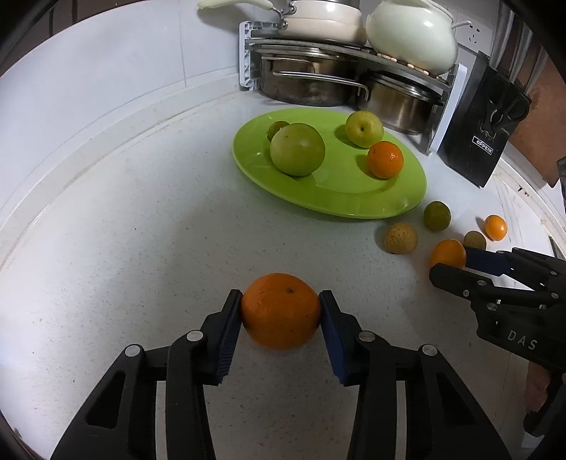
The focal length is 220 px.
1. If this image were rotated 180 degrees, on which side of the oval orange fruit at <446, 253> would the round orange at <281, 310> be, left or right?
Right
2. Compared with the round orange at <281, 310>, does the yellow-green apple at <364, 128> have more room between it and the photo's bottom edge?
Yes
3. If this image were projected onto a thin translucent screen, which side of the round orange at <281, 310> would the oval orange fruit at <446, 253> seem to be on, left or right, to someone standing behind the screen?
Left
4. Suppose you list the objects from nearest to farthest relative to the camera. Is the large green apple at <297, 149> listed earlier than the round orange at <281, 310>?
No
